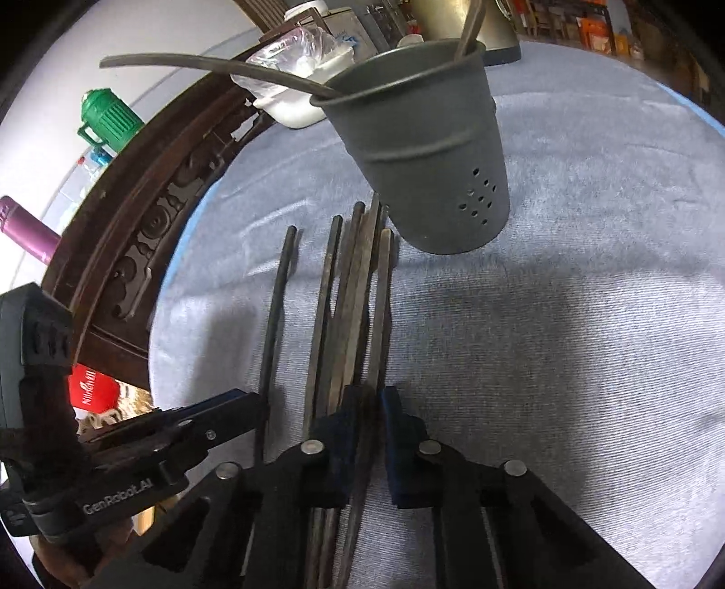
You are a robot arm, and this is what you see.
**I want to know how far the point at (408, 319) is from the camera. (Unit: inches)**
5.3 in

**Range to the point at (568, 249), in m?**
0.109 m

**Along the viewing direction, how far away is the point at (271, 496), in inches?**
2.3 in

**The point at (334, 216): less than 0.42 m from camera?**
yes

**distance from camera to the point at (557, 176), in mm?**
127 mm

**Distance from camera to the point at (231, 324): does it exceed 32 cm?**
no

